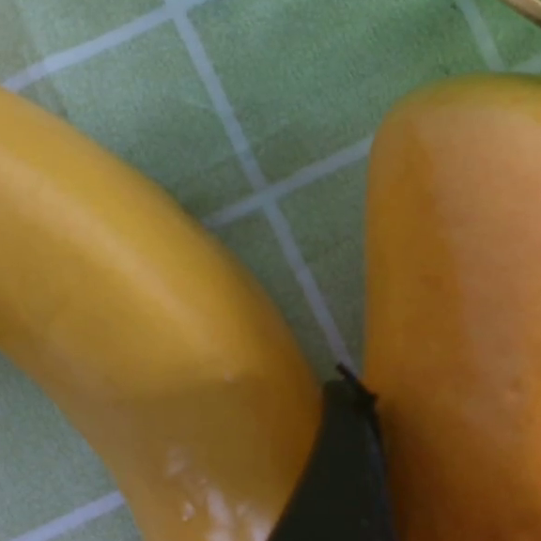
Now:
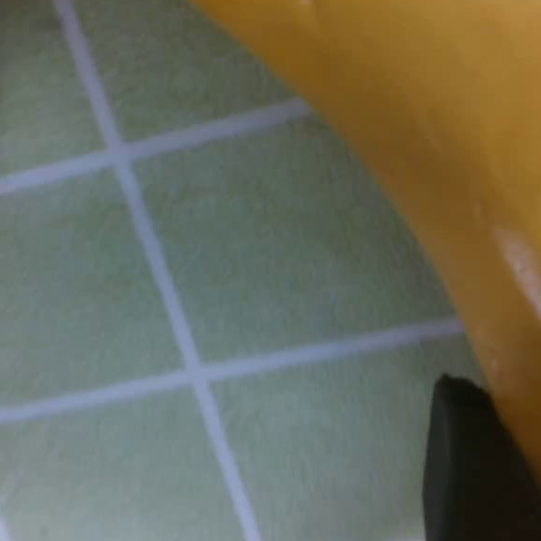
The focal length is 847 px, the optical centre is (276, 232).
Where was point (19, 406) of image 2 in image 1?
out of view
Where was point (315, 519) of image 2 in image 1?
out of view
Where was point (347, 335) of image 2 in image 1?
[25, 531]
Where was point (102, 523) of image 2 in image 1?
out of view
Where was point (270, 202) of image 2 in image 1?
out of view
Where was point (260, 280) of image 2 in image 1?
out of view
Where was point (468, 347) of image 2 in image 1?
[122, 521]
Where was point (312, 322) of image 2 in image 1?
out of view
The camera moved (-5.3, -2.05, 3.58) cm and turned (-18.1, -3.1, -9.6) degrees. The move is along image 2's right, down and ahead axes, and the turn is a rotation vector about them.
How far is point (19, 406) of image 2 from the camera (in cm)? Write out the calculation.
In image 1: out of view, so can't triangulate
Depth by eye ≈ 14.5 cm
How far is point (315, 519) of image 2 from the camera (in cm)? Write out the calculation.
In image 1: out of view, so can't triangulate
Depth by eye ≈ 14.2 cm
